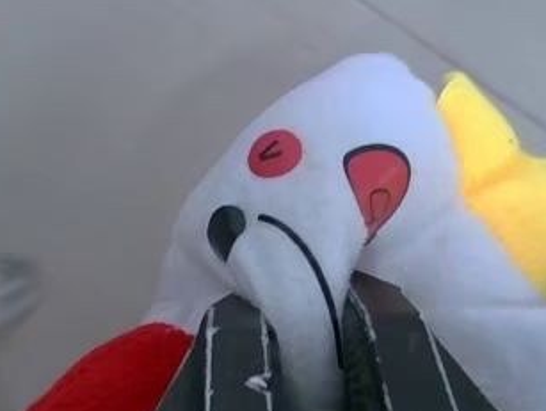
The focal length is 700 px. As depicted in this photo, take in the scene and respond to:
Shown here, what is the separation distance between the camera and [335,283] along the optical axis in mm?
86

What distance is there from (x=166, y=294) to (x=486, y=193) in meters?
0.053

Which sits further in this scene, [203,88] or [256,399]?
[203,88]

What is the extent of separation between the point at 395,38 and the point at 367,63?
7.2cm

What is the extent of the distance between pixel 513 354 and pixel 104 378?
5.5cm

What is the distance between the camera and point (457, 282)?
0.101 meters

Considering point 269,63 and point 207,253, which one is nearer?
point 207,253

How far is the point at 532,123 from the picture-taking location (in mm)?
178

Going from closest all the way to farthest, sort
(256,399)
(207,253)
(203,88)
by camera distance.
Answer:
(256,399), (207,253), (203,88)

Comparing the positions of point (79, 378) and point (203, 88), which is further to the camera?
point (203, 88)

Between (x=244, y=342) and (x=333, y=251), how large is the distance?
0.019m

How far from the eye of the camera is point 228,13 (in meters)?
0.174

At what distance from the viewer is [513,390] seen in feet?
0.317

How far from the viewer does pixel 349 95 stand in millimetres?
109

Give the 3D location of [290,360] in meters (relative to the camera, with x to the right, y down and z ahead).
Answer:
(0.002, 0.018, 0.080)

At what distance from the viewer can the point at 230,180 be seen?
3.96 inches

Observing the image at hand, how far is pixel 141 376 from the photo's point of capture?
0.087 meters

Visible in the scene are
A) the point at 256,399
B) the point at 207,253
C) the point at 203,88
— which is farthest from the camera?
the point at 203,88

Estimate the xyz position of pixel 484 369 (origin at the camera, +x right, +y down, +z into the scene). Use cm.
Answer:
(2.9, 2.2, 9.7)

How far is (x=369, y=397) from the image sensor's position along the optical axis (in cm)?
6.9

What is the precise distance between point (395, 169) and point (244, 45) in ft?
0.264

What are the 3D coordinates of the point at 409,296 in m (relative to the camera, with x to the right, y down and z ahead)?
(0.019, 0.013, 0.100)
